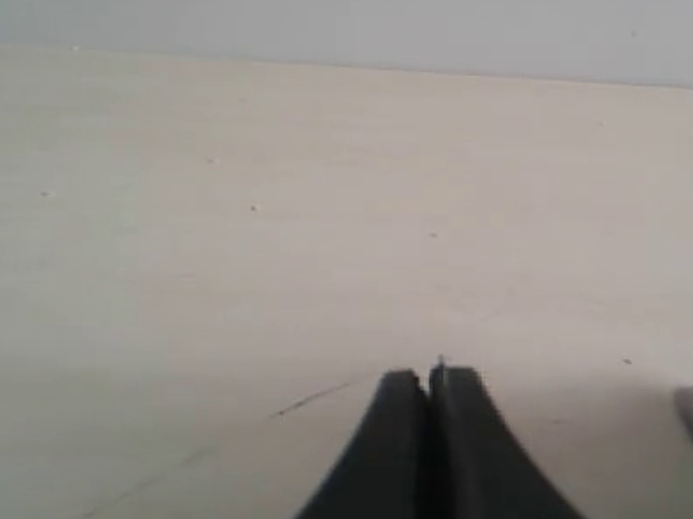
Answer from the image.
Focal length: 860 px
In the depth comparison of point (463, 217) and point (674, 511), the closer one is point (674, 511).
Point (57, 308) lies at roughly forty-two centimetres from the camera.
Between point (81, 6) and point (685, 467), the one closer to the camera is point (685, 467).
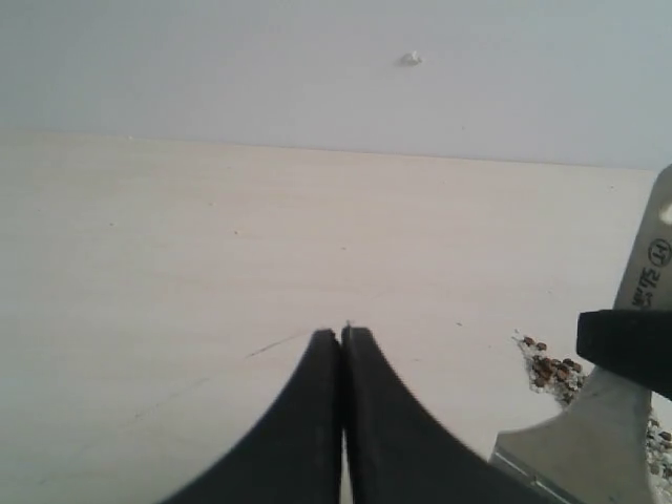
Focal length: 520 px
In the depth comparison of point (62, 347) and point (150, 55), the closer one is point (62, 347).
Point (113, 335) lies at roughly thirty-seven centimetres from the camera.
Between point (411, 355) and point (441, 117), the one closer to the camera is point (411, 355).
